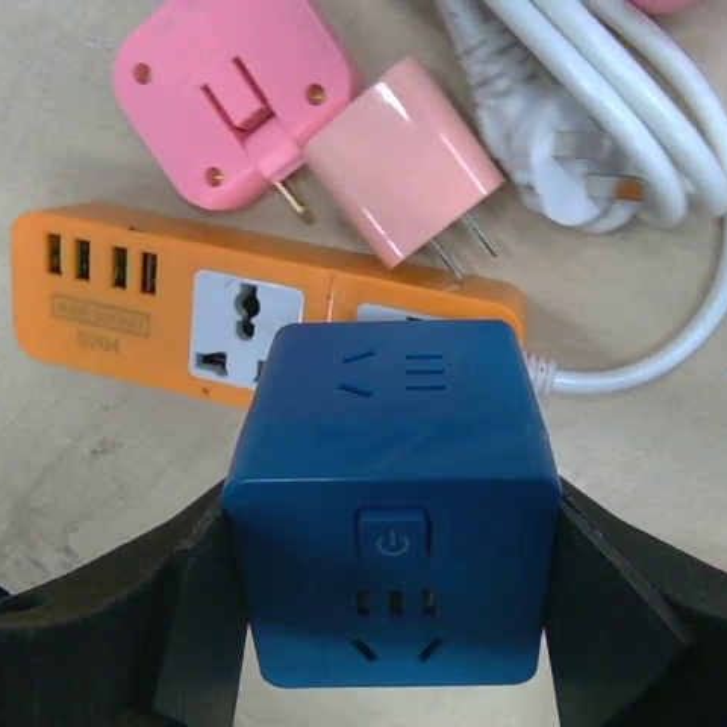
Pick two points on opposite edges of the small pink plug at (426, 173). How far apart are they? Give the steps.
Real size ≈ 4.0 cm
Edge pixels: (357, 226), (475, 136)
Size in pixels = sqrt((475 - 357)^2 + (226 - 136)^2) = 148 px
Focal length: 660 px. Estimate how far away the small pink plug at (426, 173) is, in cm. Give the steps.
Distance = focal length * real size / size in pixels = 660 * 4.0 / 148 = 17.8 cm
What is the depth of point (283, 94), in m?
0.187
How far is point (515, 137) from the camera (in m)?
0.166
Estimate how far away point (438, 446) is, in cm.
11.6
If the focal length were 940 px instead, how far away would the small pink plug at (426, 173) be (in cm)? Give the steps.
Distance = focal length * real size / size in pixels = 940 * 4.0 / 148 = 25.4 cm
